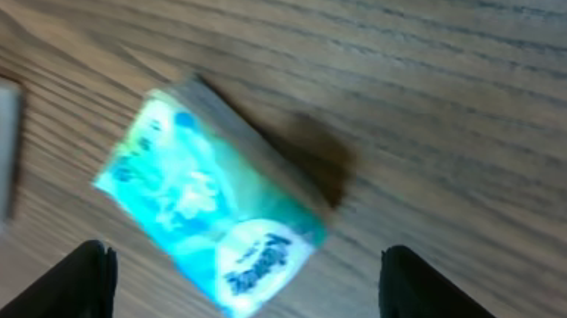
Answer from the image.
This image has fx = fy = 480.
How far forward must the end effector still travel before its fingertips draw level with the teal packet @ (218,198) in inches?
Ignoring sideways offset, the teal packet @ (218,198) is ahead of the fingertips along the tool axis by 2.1 inches.
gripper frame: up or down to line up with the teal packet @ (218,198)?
In the gripper's frame, the vertical direction toward the teal packet @ (218,198) is down.
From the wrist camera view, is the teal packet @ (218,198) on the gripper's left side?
Yes
